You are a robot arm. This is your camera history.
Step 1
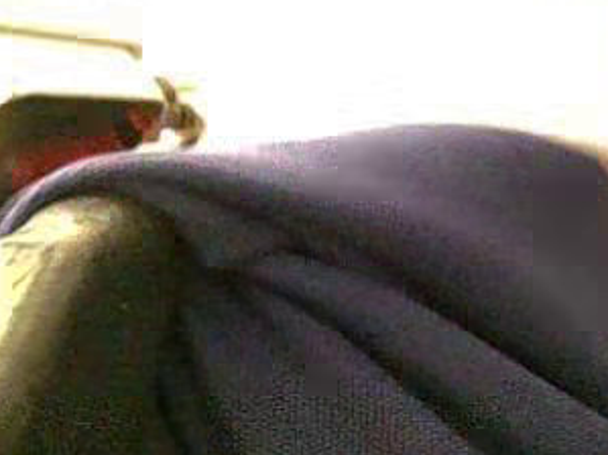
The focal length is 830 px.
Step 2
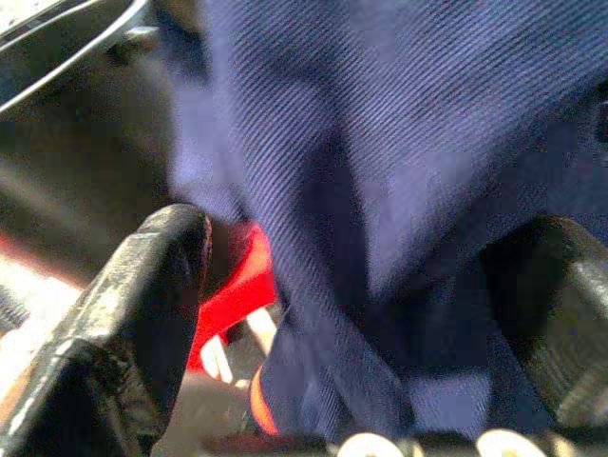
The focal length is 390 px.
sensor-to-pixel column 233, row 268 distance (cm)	45.8
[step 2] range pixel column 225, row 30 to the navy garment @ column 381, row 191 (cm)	3.7
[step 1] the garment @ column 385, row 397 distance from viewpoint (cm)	9.2
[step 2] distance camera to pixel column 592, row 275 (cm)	6.4
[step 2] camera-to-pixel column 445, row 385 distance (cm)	8.8
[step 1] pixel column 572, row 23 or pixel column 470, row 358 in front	pixel column 470, row 358
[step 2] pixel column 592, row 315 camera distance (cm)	6.4
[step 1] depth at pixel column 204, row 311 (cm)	9.4
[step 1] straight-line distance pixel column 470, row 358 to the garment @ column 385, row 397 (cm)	1.1
